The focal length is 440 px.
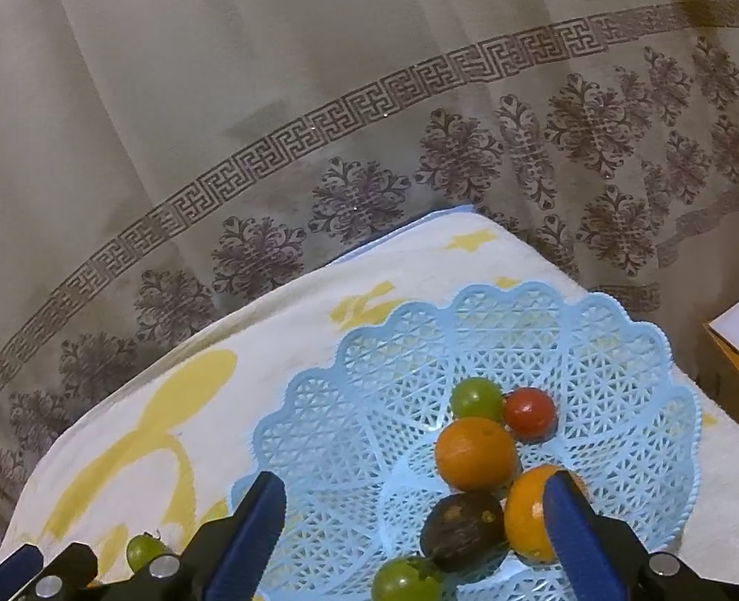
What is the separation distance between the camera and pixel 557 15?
41.2cm

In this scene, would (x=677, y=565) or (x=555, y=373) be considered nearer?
(x=677, y=565)

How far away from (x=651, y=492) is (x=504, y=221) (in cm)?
52.6

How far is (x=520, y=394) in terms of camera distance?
0.689 feet

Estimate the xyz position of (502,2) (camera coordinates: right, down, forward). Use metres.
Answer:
(0.142, -0.360, 0.408)

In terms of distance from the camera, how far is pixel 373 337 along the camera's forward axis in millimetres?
268

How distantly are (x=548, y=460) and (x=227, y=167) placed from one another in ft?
1.658

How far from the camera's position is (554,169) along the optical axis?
1.616ft

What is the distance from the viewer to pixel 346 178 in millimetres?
569

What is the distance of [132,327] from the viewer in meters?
0.589

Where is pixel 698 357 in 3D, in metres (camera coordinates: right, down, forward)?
(0.737, 0.102, 0.770)

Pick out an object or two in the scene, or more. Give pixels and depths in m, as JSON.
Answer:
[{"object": "pale-blue lattice plastic basket", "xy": [628, 398], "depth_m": 0.173}]

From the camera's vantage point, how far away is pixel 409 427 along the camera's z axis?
0.825 feet

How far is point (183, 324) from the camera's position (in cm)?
62.4

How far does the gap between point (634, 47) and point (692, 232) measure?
0.371m

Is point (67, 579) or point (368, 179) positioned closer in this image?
point (67, 579)

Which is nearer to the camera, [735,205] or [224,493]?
[224,493]

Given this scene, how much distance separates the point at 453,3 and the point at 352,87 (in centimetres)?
16.7
